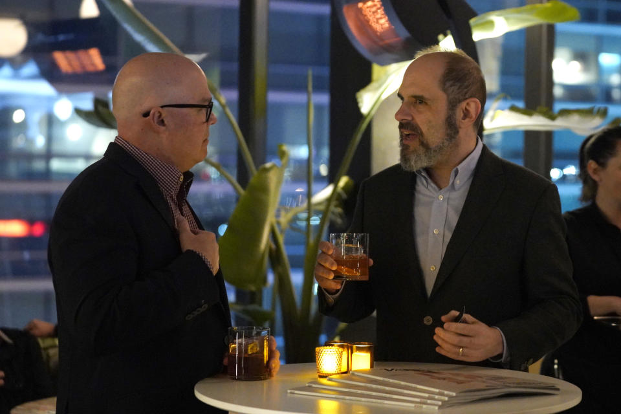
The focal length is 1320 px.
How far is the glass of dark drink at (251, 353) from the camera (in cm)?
246.6
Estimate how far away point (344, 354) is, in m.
2.53
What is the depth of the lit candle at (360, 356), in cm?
255.1
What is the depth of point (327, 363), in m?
2.51
